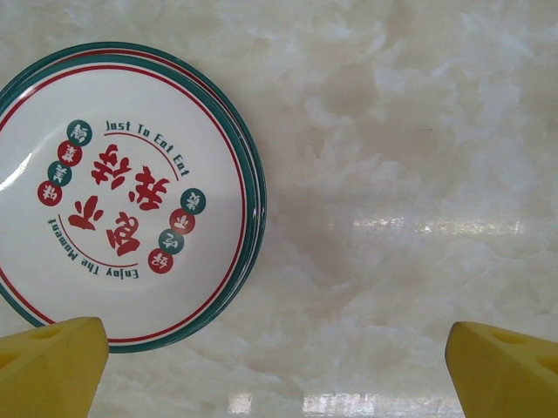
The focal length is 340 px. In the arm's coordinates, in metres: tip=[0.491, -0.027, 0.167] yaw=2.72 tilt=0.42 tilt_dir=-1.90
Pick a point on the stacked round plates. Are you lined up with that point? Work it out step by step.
Stacked round plates: at (123, 192)
Spot straight below the gripper: (283, 252)
Offset right in the picture ≈ -0.102 m
Offset up in the picture ≈ 0.041 m
Picture right, in the arm's axes = (cos(yaw), sin(yaw)) = (cos(2.72), sin(2.72)) = (-0.912, 0.409)
Picture up, in the arm's axes = (-sin(yaw), cos(yaw)) = (-0.409, -0.912)
Move = offset right * picture right + offset up * picture up = -0.102 * (-0.912, 0.409) + 0.041 * (-0.409, -0.912) = (0.076, -0.079) m
New position = tip + move = (0.491, -0.027) + (0.076, -0.079) = (0.567, -0.106) m
Distance to move = sqrt(0.076^2 + (-0.079)^2) = 0.110 m
Lined up (within 0.02 m)? 0.110 >= 0.02, so no
